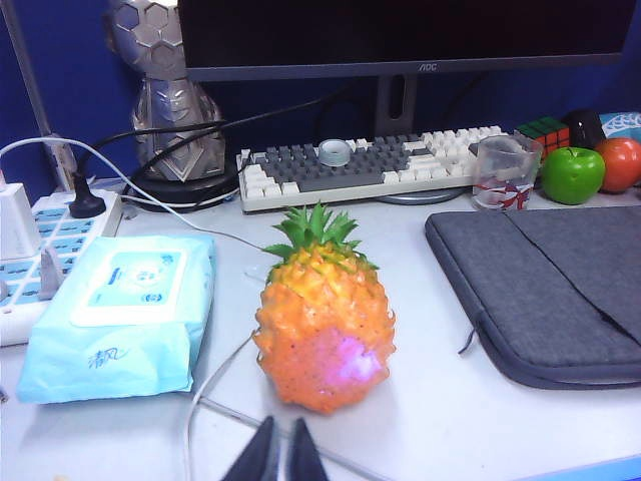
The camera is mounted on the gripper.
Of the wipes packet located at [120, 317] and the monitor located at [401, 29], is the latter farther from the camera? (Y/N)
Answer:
Y
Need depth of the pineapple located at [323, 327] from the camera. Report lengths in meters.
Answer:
Depth: 0.286m.
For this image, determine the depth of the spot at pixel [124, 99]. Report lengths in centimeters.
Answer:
68.9cm, roughly.
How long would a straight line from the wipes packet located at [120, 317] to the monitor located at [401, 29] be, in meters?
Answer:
~0.467m
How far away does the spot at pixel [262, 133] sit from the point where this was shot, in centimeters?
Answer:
That's 73.3cm.
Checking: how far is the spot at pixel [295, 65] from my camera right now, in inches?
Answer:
It's 22.2in away.
